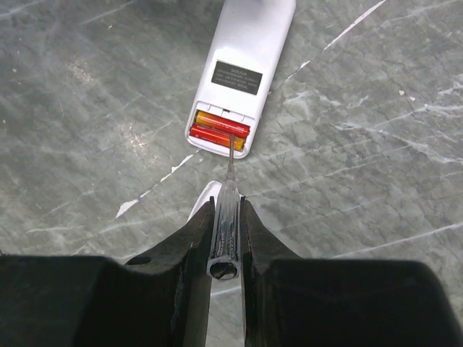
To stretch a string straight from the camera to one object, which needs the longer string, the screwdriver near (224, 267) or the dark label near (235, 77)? the dark label
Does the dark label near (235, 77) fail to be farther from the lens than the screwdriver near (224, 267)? no
